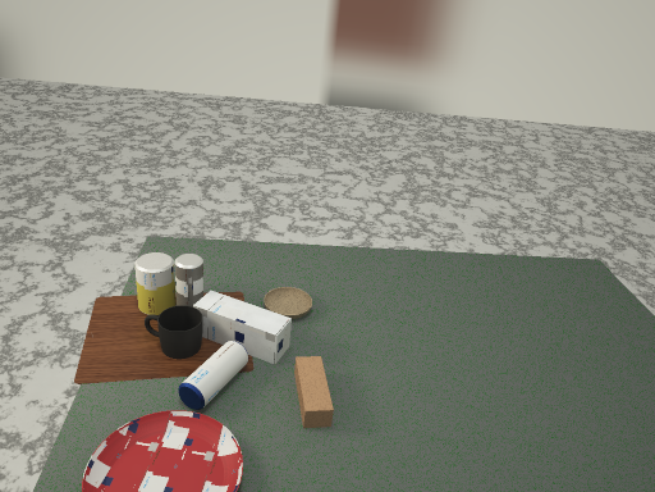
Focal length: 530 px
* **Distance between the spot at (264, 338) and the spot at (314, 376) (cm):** 12.0
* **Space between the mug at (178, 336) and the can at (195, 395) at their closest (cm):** 4.8
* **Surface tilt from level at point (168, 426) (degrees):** 33
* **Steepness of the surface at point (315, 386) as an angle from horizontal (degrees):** 0
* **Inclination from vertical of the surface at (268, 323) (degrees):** 89
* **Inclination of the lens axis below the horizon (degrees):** 29
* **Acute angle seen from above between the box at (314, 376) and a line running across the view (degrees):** 80
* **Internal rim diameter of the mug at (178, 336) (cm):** 7.6
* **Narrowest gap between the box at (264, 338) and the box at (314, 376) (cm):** 4.0
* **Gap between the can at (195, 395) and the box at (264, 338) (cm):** 2.8
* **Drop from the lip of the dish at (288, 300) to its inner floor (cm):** 1.9
